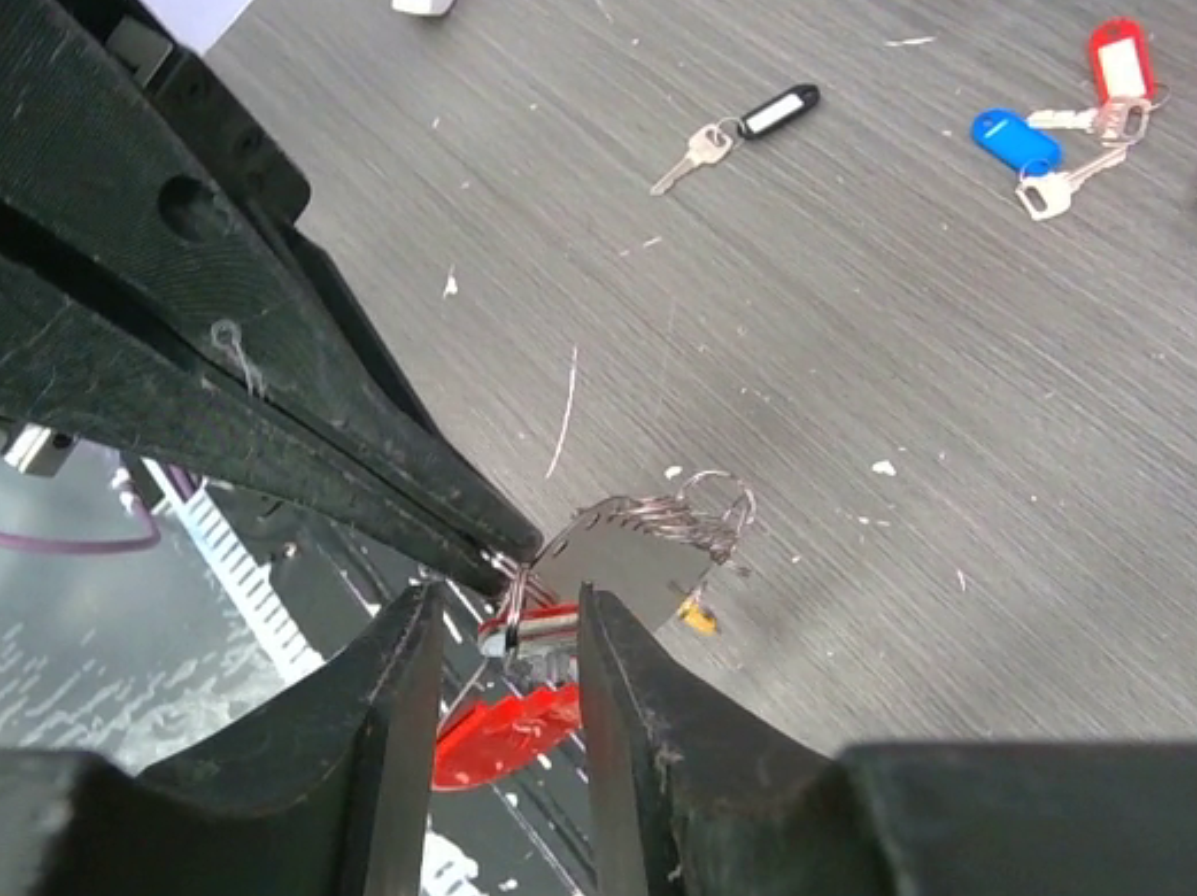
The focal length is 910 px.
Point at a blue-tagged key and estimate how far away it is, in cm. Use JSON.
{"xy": [1000, 132], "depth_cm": 45.8}
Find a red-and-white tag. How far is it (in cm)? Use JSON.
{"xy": [1117, 42], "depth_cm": 44.1}
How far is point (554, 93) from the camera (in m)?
0.568
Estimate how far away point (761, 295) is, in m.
0.491
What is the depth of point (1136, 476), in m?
0.407
